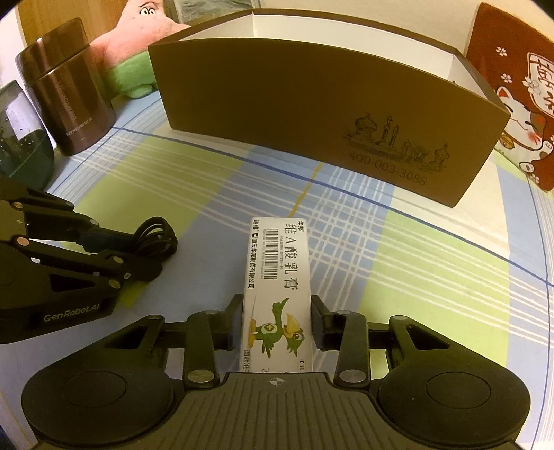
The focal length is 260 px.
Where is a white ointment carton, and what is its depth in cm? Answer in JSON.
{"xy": [277, 263], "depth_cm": 14.4}
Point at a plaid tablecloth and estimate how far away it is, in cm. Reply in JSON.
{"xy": [416, 277], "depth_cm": 18.1}
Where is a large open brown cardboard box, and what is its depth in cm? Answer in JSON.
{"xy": [312, 104], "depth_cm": 19.7}
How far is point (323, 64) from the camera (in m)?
0.161
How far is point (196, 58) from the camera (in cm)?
19.1
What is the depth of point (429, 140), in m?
0.175
